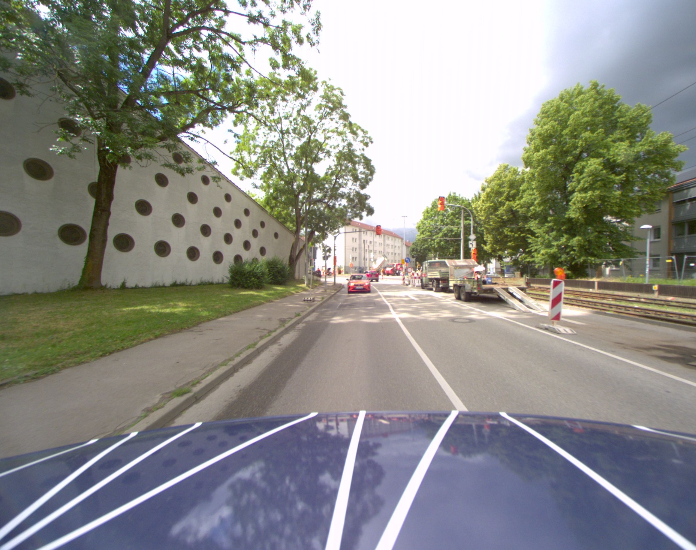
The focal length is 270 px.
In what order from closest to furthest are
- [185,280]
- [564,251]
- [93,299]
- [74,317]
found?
1. [74,317]
2. [93,299]
3. [185,280]
4. [564,251]

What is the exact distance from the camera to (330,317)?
412 inches

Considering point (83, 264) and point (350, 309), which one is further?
point (83, 264)

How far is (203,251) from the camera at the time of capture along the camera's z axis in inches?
773

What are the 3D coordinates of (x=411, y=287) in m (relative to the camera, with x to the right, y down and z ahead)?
(5.92, 1.16, 24.85)

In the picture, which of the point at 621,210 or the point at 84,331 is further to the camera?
the point at 621,210

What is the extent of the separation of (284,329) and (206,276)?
14.7 metres

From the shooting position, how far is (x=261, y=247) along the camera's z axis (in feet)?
82.8

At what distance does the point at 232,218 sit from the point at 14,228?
1142 centimetres

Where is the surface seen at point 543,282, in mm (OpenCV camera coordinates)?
(17219, 675, 23072)

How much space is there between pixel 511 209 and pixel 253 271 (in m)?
28.1

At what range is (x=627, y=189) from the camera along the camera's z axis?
75.7 ft

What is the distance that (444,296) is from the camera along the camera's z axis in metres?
16.3

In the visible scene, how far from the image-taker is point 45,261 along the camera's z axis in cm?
1251

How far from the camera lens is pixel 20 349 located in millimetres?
5595

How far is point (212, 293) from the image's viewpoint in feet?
49.8

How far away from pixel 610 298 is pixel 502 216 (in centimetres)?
1956

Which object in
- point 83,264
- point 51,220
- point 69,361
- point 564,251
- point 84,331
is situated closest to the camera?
point 69,361

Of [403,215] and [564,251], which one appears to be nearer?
[564,251]

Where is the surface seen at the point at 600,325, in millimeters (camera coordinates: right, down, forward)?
(7199, 1435, 7374)

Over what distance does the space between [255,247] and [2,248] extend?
14.2 metres

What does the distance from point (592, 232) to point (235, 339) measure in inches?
1099

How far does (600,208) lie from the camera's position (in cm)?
2307
